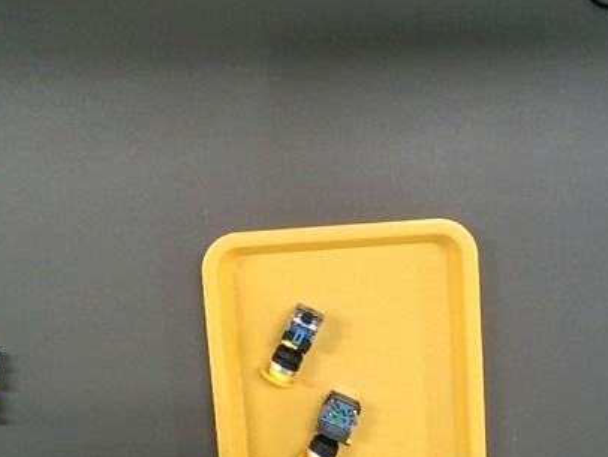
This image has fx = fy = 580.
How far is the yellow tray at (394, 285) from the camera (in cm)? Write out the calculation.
Physical size ≈ 26.5 cm
Edges: (215, 399), (481, 382)
Size in pixels = √((481 − 215)² + (399 − 382)²) = 267 px
Depth = focal length × physical size ÷ size in pixels = 580 × 26.5 ÷ 267 = 57.6 cm
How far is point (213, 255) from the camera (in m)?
0.57
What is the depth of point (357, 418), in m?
0.58
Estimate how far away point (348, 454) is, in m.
0.61
